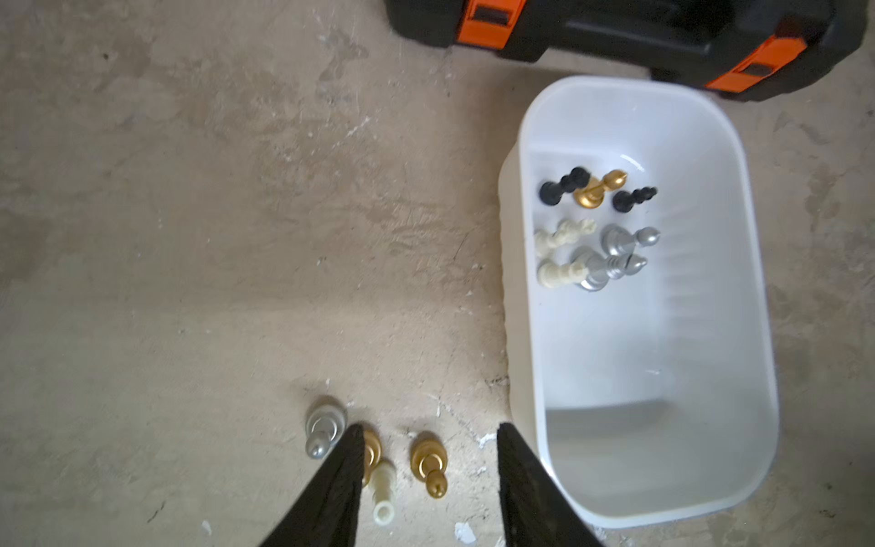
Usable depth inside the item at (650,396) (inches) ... 2.5 in
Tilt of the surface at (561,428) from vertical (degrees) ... 79°
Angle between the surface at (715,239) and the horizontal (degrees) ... 84°
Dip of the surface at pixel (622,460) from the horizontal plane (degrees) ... 82°
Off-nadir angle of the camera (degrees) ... 12°
